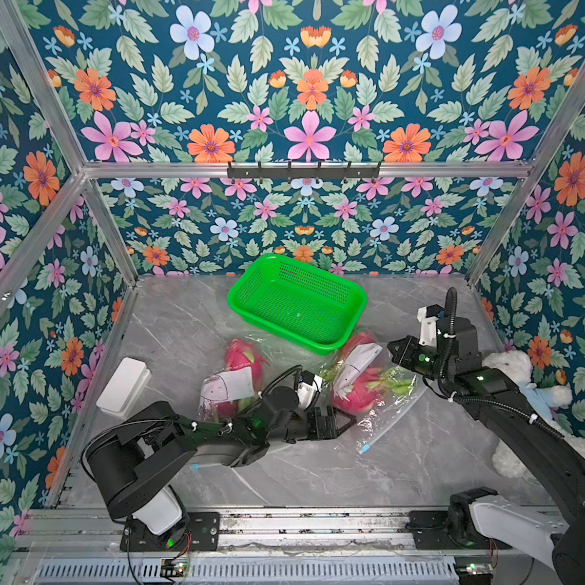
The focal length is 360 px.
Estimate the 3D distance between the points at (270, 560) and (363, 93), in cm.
102.7
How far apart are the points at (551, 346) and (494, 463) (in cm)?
34.9
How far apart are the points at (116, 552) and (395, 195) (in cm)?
109.3
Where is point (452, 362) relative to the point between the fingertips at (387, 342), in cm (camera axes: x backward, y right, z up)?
21.0, 5.1, -1.4
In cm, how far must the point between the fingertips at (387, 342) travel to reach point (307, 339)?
21.8
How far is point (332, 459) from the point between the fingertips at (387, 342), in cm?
30.7
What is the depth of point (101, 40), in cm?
73.4
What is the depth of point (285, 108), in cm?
84.0
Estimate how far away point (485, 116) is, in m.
0.854
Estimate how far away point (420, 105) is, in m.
0.835
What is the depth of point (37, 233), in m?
0.774
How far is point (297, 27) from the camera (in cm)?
71.4
